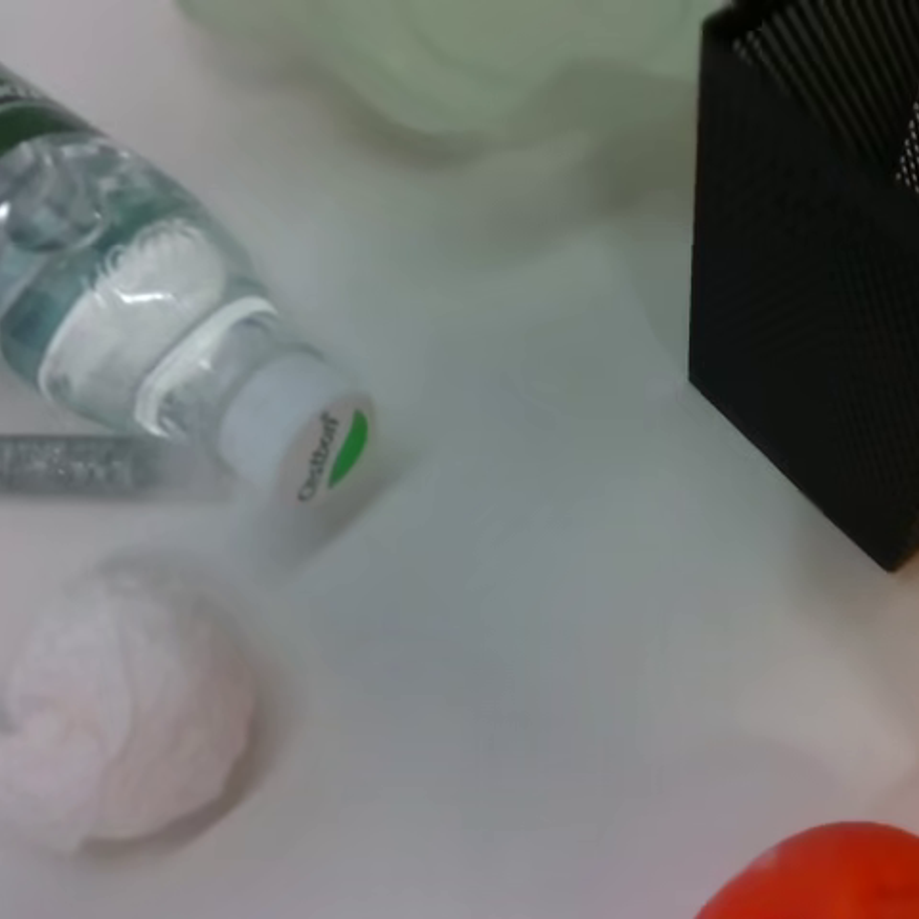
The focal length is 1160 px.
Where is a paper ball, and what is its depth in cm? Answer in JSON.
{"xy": [112, 738], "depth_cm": 21.8}
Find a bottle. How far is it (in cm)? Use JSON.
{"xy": [131, 305], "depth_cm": 25.6}
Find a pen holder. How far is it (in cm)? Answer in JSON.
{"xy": [866, 286], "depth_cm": 20.0}
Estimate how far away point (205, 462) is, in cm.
29.1
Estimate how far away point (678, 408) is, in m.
0.290
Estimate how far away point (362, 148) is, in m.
0.340
